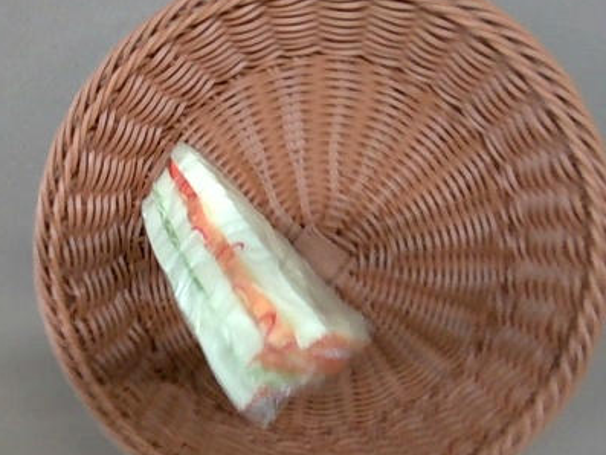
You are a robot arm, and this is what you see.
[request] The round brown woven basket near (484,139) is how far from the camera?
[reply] The round brown woven basket near (484,139) sits about 33.2 cm away.
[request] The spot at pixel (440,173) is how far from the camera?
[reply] The spot at pixel (440,173) sits about 33.6 cm away.
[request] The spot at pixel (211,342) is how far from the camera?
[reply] The spot at pixel (211,342) sits about 24.4 cm away.
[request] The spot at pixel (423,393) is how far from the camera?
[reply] The spot at pixel (423,393) sits about 34.6 cm away.
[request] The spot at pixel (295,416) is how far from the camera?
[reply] The spot at pixel (295,416) sits about 35.0 cm away.
